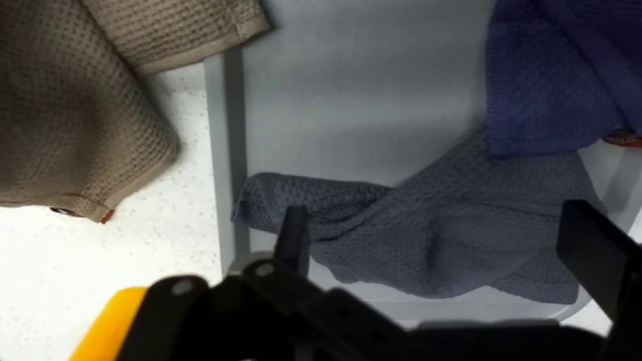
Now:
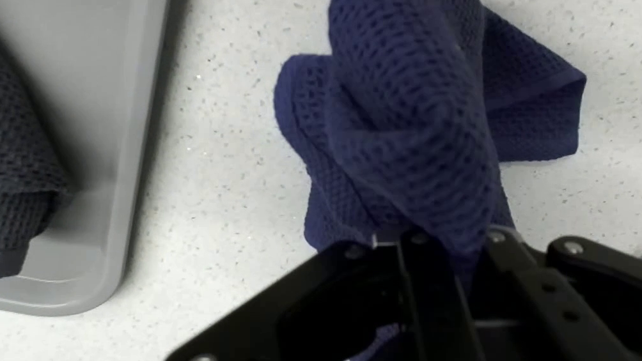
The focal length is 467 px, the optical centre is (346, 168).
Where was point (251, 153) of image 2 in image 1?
out of view
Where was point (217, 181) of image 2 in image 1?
out of view
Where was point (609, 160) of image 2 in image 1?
out of view
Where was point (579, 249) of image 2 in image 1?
on the gripper
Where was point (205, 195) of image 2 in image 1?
out of view
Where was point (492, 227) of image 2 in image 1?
on the gripper
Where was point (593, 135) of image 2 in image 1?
out of view
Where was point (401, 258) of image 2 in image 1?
on the gripper
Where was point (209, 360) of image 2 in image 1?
on the gripper
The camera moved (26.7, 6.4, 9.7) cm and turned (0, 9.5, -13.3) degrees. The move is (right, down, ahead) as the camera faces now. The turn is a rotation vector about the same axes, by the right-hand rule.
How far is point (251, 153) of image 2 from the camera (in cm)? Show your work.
In image 1: out of view, so can't triangulate
Estimated depth ≈ 28.9 cm
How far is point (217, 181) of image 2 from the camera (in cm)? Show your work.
In image 1: out of view, so can't triangulate
Estimated depth ≈ 29.9 cm
